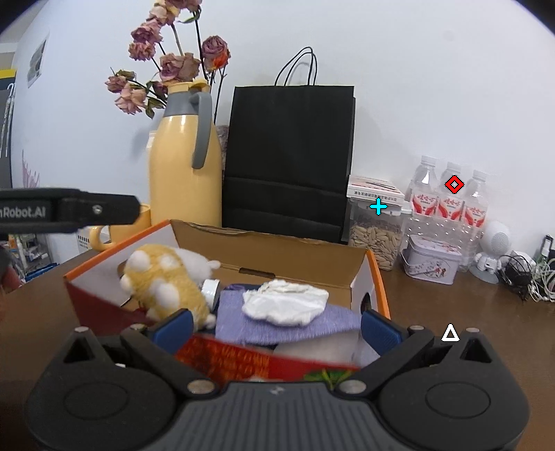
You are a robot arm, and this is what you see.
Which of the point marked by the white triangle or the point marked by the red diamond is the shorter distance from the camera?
The point marked by the white triangle is closer to the camera.
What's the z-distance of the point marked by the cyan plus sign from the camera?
Around 16.0 inches.
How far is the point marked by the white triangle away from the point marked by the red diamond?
About 12.8 inches apart.
